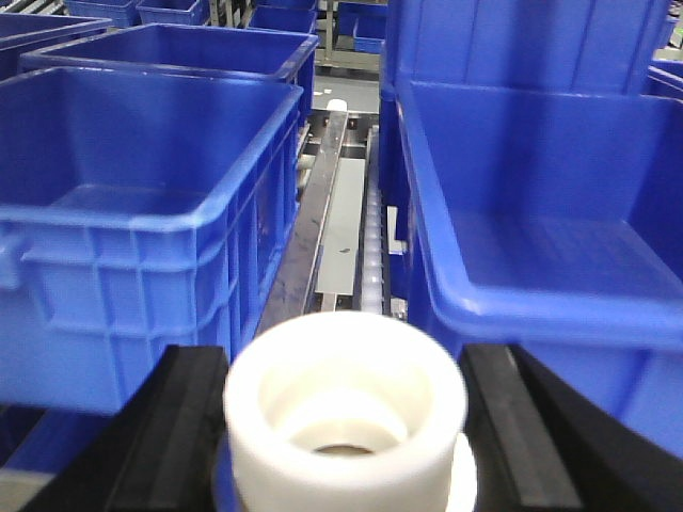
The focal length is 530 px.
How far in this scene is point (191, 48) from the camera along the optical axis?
1088mm

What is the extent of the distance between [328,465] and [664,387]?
0.258 meters

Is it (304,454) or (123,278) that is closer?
(304,454)

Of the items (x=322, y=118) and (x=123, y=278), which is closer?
(x=123, y=278)

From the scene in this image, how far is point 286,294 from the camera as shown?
0.529 m

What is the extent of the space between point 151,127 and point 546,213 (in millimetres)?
522

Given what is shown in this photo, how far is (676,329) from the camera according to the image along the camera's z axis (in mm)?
244

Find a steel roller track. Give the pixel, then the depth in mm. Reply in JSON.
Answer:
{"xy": [371, 234], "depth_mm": 720}

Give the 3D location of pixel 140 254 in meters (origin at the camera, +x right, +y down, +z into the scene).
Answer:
(-0.113, 0.009, 0.309)

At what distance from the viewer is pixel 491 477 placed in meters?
0.088

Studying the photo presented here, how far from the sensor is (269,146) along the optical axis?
0.472 m

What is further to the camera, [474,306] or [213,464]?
[474,306]

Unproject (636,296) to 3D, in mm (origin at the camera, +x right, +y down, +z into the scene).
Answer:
(313, 60, 561)

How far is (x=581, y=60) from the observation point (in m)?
0.635

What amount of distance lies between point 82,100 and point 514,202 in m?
0.562

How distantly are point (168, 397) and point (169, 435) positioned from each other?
0.011 metres

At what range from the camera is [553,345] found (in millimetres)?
262

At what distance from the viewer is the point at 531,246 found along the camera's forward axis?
633mm
